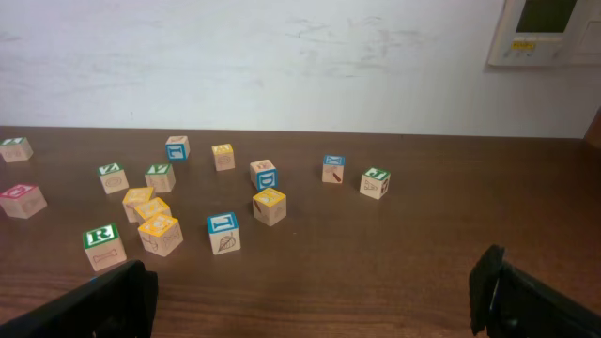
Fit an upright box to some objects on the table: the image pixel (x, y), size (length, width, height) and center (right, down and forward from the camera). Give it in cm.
- wooden alphabet block: [223, 228]; [3.1, 2.5, 3.2]; [-8.4, 7.3, 33.6] cm

